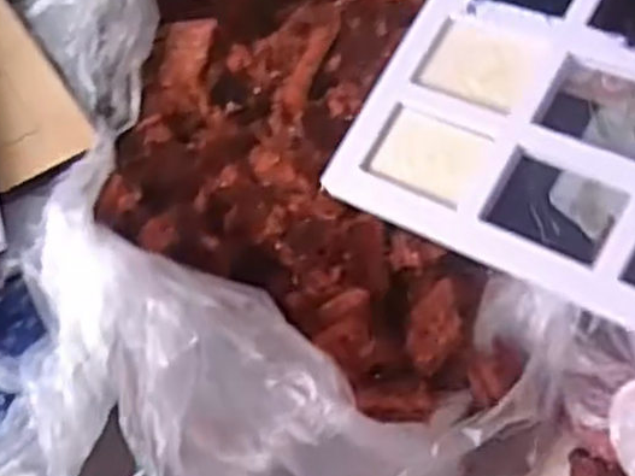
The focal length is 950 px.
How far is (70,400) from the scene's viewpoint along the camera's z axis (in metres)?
0.546

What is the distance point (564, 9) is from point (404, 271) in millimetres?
195

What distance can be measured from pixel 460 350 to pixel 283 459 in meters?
0.129

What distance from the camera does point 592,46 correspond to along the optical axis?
1.429 feet

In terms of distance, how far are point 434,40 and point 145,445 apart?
24.2cm

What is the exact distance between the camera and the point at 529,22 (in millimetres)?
453

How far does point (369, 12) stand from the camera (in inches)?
25.18

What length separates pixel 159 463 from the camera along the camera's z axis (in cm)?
45.9

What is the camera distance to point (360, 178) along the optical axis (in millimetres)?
461

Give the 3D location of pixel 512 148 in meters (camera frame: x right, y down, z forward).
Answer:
(0.087, -0.040, 0.433)

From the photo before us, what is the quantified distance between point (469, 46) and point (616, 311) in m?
0.147

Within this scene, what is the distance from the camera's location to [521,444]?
576 millimetres

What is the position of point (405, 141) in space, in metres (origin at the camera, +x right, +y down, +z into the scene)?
(0.042, -0.047, 0.460)

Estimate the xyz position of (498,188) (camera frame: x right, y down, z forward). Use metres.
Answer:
(0.081, -0.022, 0.432)

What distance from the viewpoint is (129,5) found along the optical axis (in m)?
0.675

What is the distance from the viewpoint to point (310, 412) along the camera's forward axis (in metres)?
0.504
